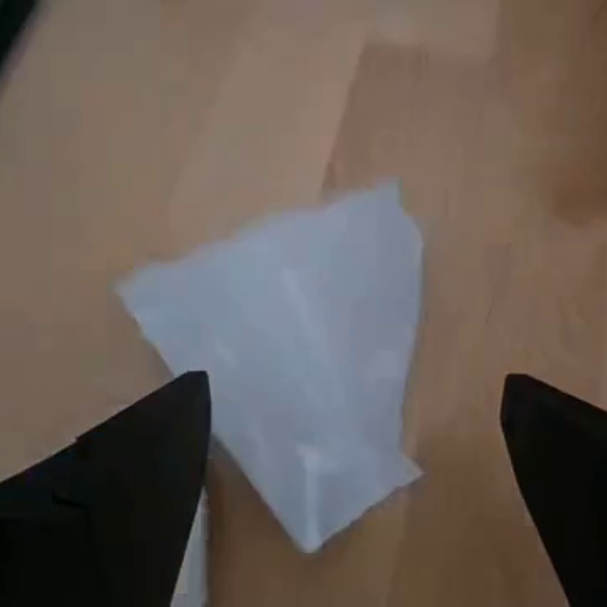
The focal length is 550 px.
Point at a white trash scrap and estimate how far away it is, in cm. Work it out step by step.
Position in the image: (295, 353)
Opposite edges: (251, 222), (376, 504)
Size in the image = sqrt((376 - 251)^2 + (504 - 222)^2) = 308 px
True size: about 8.6 cm
Distance from the camera = focal length * true size / size in the image = 550 * 8.6 / 308 = 15.4 cm
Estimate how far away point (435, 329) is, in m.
0.151
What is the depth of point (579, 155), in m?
0.167
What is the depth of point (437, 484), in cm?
13.8
